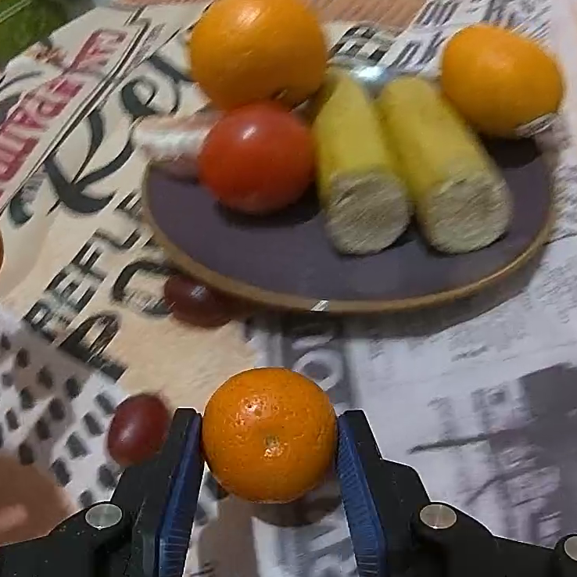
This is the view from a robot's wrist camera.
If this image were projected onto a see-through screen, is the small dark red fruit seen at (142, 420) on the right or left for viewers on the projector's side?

left

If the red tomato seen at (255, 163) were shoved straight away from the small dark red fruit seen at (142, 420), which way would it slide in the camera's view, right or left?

right

